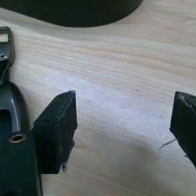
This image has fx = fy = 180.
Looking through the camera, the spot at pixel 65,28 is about 167 mm away.
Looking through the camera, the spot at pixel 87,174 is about 113 mm away.
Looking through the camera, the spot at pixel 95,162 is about 116 mm away.
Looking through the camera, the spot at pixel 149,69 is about 147 mm away.
